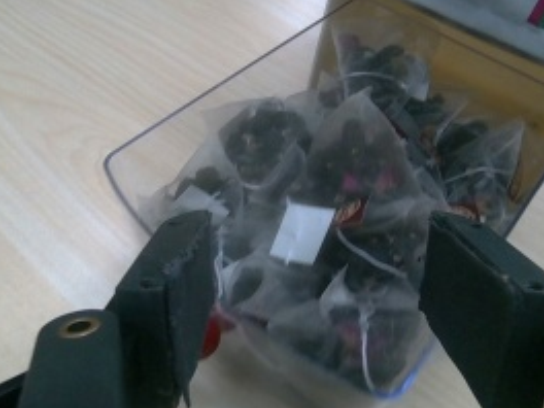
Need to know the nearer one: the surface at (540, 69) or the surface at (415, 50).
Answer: the surface at (540, 69)
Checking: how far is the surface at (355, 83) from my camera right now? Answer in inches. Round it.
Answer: roughly 8 inches
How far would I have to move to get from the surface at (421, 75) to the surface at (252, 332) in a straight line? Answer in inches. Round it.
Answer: roughly 6 inches
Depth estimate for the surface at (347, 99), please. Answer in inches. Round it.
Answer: roughly 8 inches
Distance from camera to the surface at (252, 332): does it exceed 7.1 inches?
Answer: no
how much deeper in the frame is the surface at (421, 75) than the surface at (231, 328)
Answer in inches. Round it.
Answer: roughly 3 inches
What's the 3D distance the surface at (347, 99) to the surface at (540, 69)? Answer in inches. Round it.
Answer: roughly 3 inches
